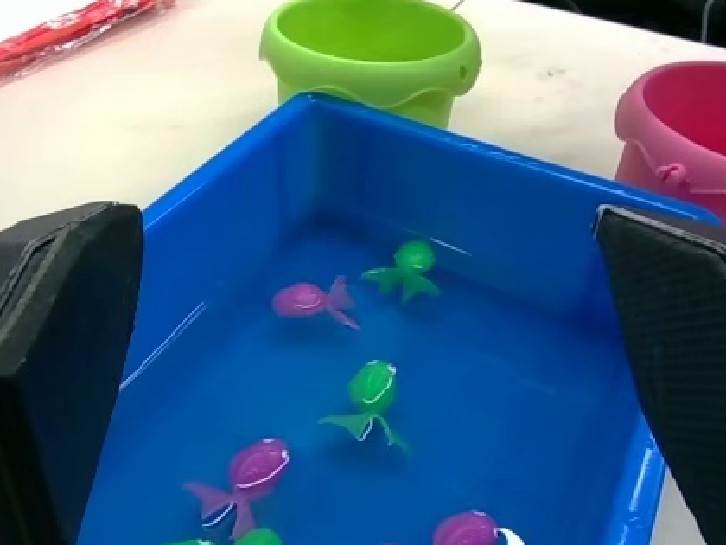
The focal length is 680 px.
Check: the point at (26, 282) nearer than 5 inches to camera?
Yes
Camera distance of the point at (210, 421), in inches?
The point at (210, 421) sits about 10.1 inches away.
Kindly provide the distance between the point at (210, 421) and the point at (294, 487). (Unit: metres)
That's roughly 0.044 metres.
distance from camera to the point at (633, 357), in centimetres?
Roughly 9.0 centimetres.
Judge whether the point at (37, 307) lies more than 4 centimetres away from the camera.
Yes
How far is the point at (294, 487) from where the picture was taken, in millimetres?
Maybe 235 millimetres.
